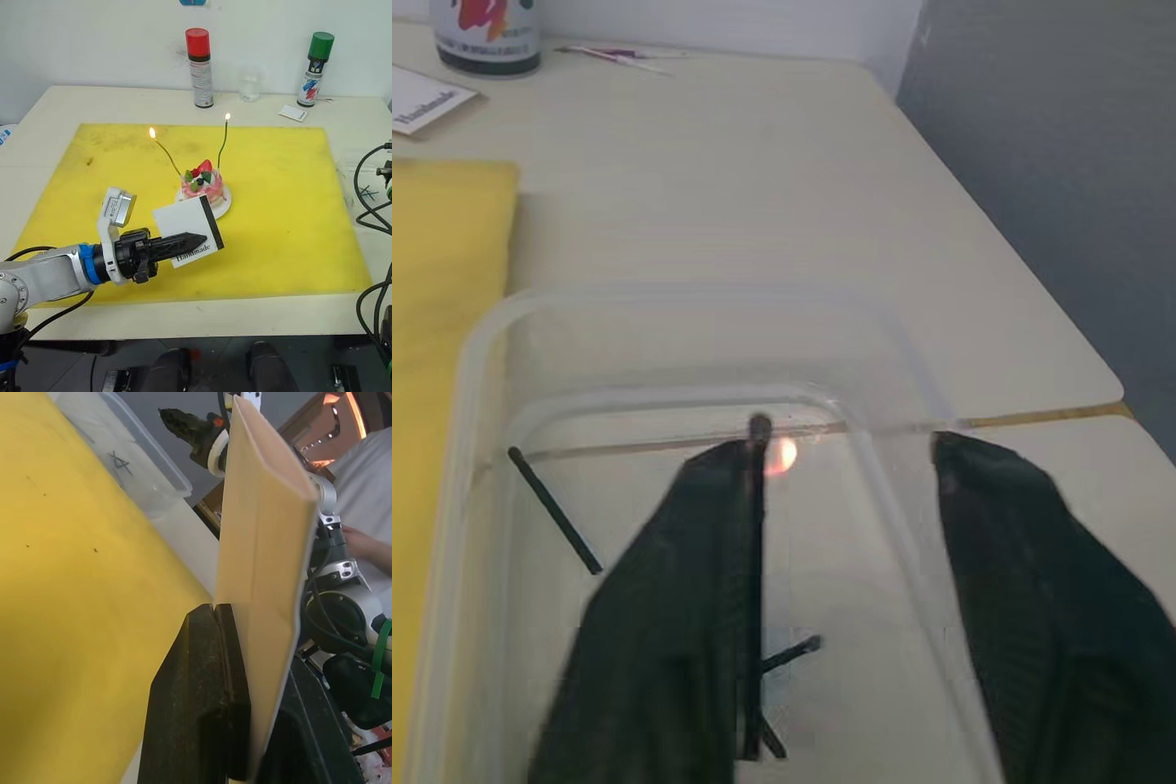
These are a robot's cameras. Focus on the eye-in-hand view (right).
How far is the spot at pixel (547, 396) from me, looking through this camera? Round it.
0.22 m
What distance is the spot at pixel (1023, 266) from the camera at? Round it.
0.37 m
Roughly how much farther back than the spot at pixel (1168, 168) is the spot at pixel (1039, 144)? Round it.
0.08 m
